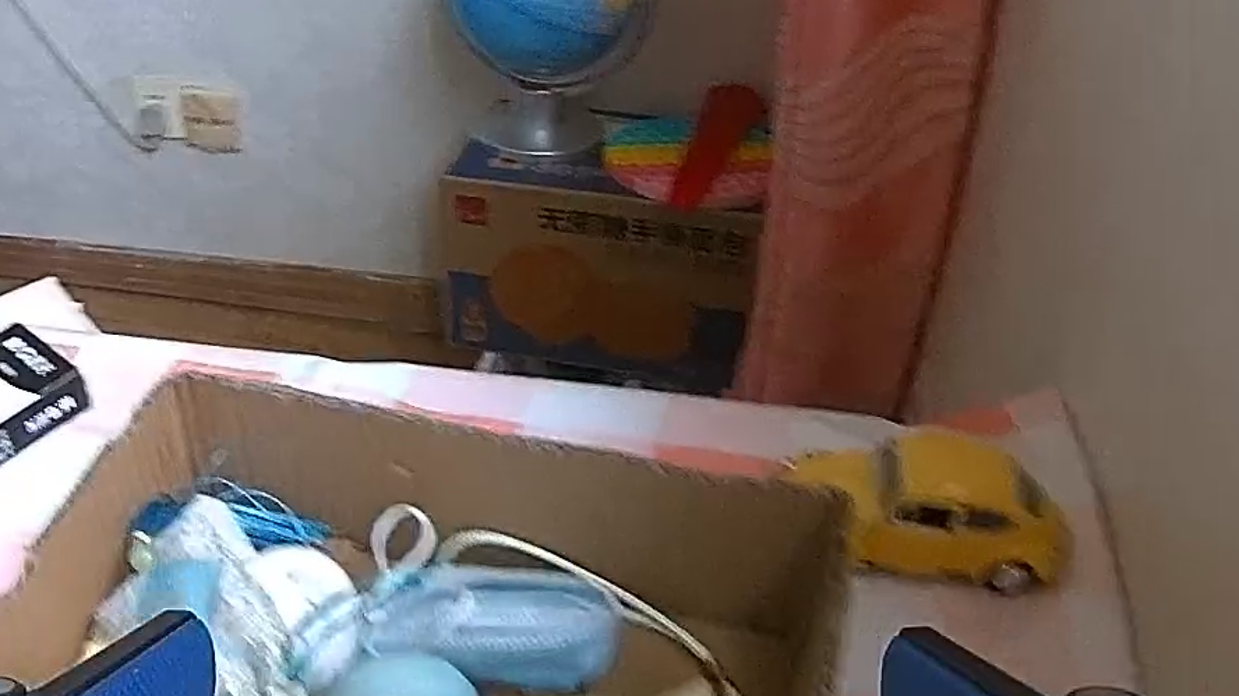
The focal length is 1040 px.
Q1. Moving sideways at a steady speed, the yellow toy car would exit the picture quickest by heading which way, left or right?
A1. right

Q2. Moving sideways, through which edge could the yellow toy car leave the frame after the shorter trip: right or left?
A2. right

